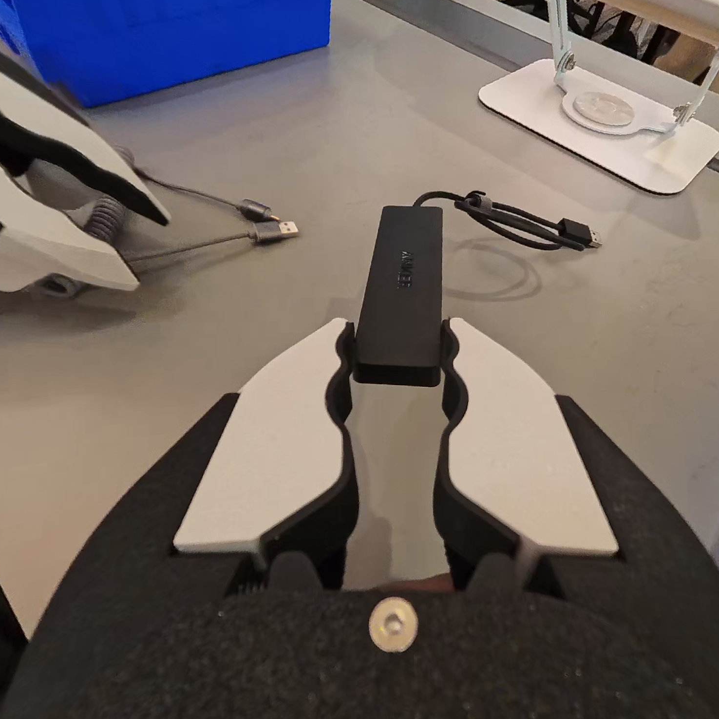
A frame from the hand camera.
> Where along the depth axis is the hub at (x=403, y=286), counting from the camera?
15.4 centimetres
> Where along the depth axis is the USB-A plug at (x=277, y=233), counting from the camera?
27.7 centimetres
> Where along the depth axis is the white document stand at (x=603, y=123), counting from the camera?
36.3 centimetres
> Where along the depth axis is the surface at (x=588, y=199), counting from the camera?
31.5 centimetres
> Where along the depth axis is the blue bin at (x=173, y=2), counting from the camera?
33.8 centimetres
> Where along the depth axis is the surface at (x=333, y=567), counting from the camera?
17.5 centimetres
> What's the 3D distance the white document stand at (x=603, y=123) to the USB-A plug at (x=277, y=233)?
34.5 centimetres
